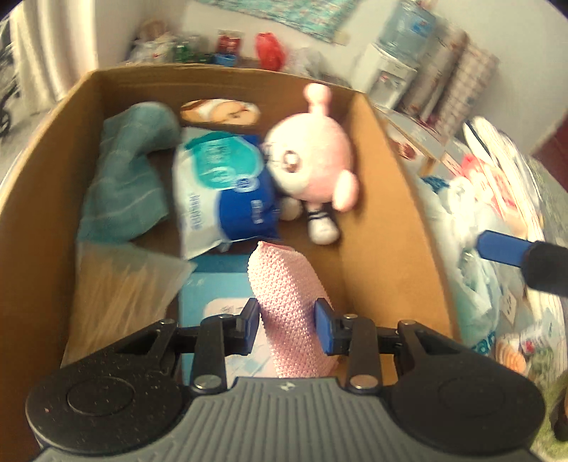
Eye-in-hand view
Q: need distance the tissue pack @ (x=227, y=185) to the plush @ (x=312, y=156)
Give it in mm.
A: 79
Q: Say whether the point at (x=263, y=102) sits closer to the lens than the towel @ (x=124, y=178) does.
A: no
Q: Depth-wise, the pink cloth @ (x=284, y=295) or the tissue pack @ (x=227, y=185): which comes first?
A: pink cloth
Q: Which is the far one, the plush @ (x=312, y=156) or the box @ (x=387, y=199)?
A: plush
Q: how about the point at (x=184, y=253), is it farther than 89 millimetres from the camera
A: yes
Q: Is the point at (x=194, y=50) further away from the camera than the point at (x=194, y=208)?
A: yes
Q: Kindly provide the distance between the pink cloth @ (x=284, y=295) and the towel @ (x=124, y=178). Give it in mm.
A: 184
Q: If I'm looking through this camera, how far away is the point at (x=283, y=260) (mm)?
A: 143
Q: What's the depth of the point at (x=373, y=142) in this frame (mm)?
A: 218
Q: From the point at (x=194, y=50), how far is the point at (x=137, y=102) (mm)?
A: 1450
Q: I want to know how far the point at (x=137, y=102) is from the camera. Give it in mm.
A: 220
